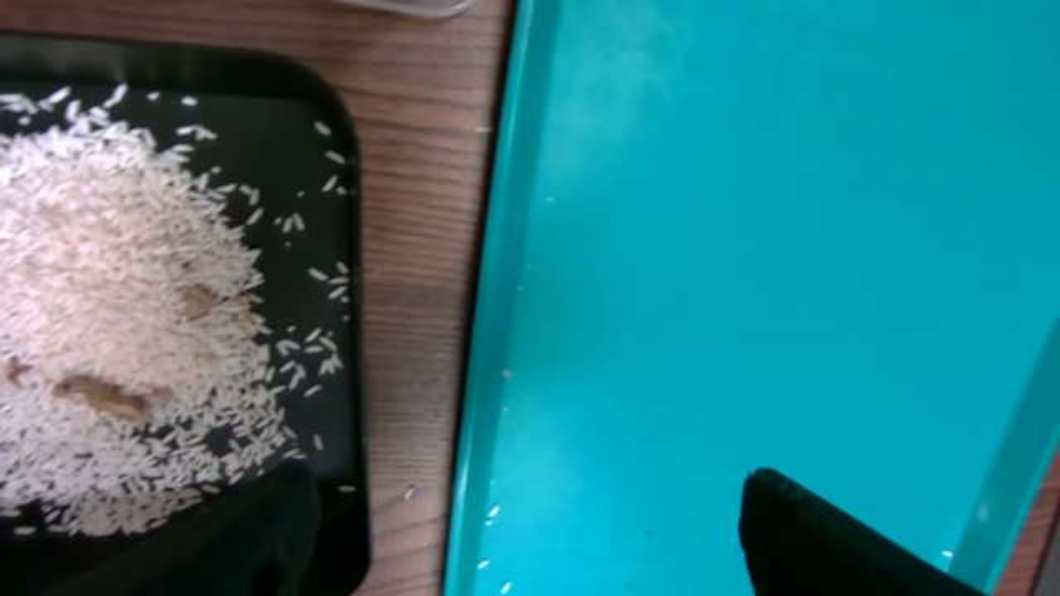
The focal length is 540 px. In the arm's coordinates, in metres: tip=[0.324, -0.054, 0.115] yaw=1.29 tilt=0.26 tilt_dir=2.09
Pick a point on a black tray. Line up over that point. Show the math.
Black tray: at (262, 96)
Going straight down, the gripper lands at: (474, 309)
Gap right in the picture ≈ -0.068 m
Gap up in the picture ≈ 0.074 m
Picture right, in the arm's axes = (cos(yaw), sin(yaw)) = (cos(1.29), sin(1.29)) = (0.277, 0.961)
Picture up, in the arm's axes = (-sin(yaw), cos(yaw)) = (-0.961, 0.277)
Move = gap right × picture right + gap up × picture up = -0.068 × (0.277, 0.961) + 0.074 × (-0.961, 0.277) = (-0.090, -0.045) m
Goal = tip + move = (0.324, -0.054) + (-0.090, -0.045) = (0.234, -0.099) m
Distance to move = √((-0.090)² + (-0.045)²) = 0.101 m
Lined up to begin with (within 0.02 m)? 0.101 ≥ 0.02, so no
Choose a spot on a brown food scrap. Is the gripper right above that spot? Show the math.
Brown food scrap: at (96, 391)
Going straight down, the gripper lands at: (474, 309)
Gap right in the picture ≈ -0.134 m
Gap up in the picture ≈ -0.026 m
Picture right, in the arm's axes = (cos(yaw), sin(yaw)) = (cos(1.29), sin(1.29)) = (0.277, 0.961)
Picture up, in the arm's axes = (-sin(yaw), cos(yaw)) = (-0.961, 0.277)
Move = gap right × picture right + gap up × picture up = -0.134 × (0.277, 0.961) + (-0.026) × (-0.961, 0.277) = (-0.012, -0.136) m
Goal = tip + move = (0.324, -0.054) + (-0.012, -0.136) = (0.312, -0.190) m
Distance to move = √((-0.012)² + (-0.136)²) = 0.137 m
Lined up (within 0.02 m)? 0.137 ≥ 0.02, so no
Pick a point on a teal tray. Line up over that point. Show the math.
Teal tray: at (770, 280)
Going straight down, the gripper lands at: (474, 309)
Gap right in the picture ≈ 0.127 m
Gap up in the picture ≈ 0.006 m
Picture right, in the arm's axes = (cos(yaw), sin(yaw)) = (cos(1.29), sin(1.29)) = (0.277, 0.961)
Picture up, in the arm's axes = (-sin(yaw), cos(yaw)) = (-0.961, 0.277)
Move = gap right × picture right + gap up × picture up = 0.127 × (0.277, 0.961) + 0.006 × (-0.961, 0.277) = (0.029, 0.124) m
Goal = tip + move = (0.324, -0.054) + (0.029, 0.124) = (0.353, 0.070) m
Distance to move = √(0.029² + 0.124²) = 0.127 m
Lined up to begin with (within 0.02 m)? 0.127 ≥ 0.02, so no
